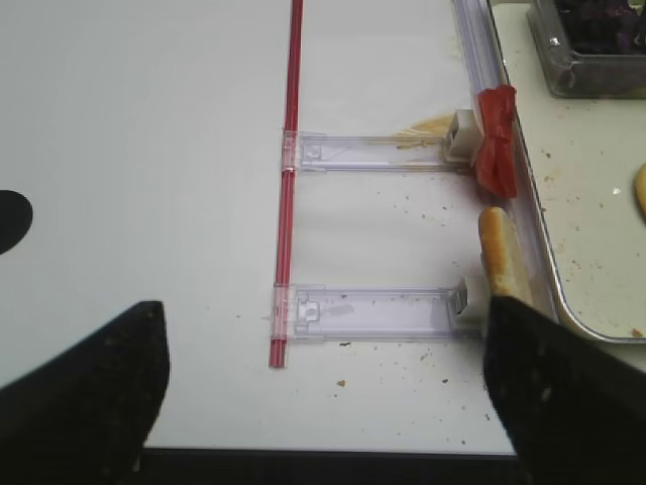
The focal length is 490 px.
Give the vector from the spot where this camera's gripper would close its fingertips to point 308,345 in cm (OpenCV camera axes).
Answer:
(-1.2, 5.6, 20.9)

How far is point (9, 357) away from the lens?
0.326m

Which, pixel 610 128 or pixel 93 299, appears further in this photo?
pixel 610 128

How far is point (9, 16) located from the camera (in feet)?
1.625

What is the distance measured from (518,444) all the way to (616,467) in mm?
36

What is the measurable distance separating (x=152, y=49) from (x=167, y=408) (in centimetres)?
32.8

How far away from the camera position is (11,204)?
0.384 m

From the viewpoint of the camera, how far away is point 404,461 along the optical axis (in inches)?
11.73

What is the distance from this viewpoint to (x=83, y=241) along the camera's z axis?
36.8 cm

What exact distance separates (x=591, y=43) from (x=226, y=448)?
1.442 feet

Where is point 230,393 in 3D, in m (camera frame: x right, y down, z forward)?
(-0.059, 0.111, 0.315)

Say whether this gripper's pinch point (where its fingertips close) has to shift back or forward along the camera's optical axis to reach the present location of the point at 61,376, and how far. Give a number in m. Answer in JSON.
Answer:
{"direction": "back", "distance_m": 0.039}

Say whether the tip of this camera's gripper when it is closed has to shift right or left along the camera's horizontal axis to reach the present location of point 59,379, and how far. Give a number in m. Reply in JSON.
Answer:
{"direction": "left", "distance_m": 0.044}

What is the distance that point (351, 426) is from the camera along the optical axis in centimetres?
30.6

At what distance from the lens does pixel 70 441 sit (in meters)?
0.078

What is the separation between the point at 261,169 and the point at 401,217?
0.390 ft

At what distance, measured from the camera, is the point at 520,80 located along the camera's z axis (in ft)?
1.477

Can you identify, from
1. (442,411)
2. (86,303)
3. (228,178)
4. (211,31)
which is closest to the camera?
(442,411)

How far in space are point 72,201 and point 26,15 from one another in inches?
9.45

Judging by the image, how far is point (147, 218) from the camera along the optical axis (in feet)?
1.239

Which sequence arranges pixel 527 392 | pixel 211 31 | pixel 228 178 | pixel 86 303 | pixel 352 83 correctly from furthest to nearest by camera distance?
pixel 211 31, pixel 352 83, pixel 228 178, pixel 86 303, pixel 527 392

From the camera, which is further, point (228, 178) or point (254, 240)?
point (228, 178)

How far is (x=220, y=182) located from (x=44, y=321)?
156mm

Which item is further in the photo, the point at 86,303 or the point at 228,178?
the point at 228,178

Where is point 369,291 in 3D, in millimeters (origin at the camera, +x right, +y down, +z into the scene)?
(32, 51, 348)

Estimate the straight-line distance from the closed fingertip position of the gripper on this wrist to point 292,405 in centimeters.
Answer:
21.2

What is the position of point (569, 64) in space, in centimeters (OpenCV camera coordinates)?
(19.8, -12.5, 40.3)
